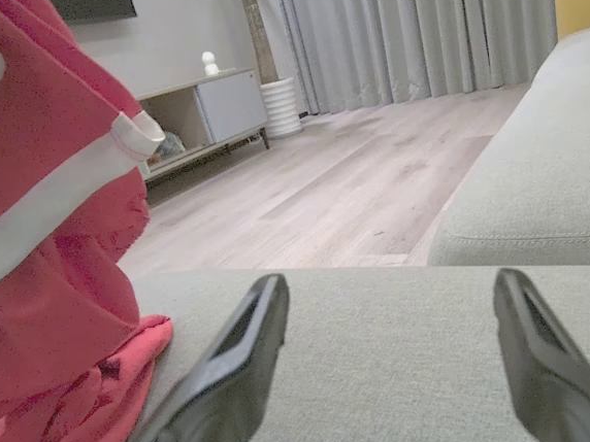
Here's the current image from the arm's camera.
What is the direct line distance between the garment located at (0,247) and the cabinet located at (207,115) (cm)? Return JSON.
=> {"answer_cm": 262.8}
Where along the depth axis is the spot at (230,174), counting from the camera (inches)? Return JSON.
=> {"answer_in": 111.9}
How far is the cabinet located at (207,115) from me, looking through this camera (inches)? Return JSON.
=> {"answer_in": 110.4}
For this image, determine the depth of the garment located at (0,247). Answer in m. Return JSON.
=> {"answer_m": 0.255}
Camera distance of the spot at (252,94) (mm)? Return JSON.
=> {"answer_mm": 3082}
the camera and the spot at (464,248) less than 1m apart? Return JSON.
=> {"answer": true}
